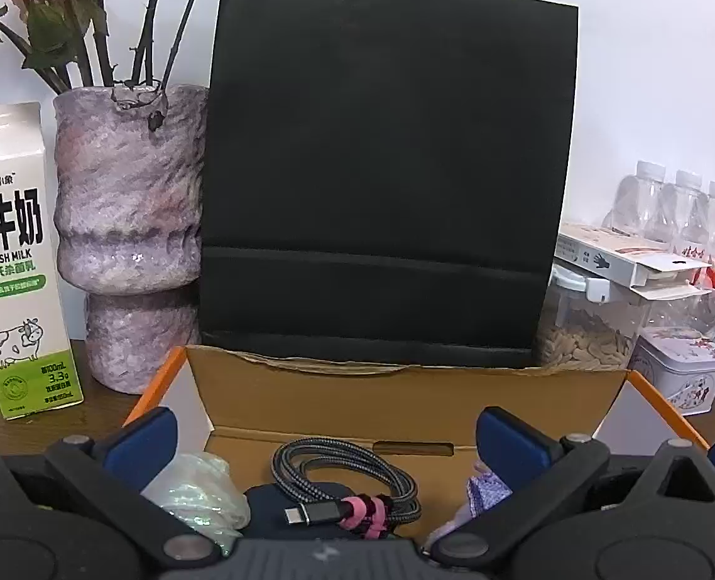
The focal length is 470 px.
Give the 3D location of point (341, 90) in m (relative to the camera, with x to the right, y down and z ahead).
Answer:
(-0.009, -0.131, 0.289)

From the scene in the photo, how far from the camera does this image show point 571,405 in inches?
12.39

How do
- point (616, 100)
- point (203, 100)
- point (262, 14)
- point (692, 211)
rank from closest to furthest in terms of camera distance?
1. point (262, 14)
2. point (203, 100)
3. point (616, 100)
4. point (692, 211)

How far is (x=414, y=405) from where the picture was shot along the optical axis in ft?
1.01

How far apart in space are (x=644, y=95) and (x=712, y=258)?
19.4cm

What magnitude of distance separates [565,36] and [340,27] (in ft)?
0.51

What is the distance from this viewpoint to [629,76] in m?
0.39

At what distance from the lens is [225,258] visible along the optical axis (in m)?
0.32

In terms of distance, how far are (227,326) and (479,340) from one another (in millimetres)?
188

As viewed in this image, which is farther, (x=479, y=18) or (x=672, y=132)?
(x=672, y=132)

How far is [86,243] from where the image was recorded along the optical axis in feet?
0.94

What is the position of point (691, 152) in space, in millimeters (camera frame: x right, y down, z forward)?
(389, -159, 424)

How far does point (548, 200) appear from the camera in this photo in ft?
1.01

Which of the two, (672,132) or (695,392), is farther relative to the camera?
(672,132)

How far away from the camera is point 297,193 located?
0.31 meters

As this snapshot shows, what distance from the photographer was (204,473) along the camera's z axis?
19.1 centimetres

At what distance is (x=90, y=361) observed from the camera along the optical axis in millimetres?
347

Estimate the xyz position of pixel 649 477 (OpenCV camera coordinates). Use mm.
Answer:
(57, 36, 73)

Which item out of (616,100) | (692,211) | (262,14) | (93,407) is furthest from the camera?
(692,211)

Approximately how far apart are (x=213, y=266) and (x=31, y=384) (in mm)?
172

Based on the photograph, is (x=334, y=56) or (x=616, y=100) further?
(x=616, y=100)

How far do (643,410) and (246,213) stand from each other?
313 mm

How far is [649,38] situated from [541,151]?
27.1cm
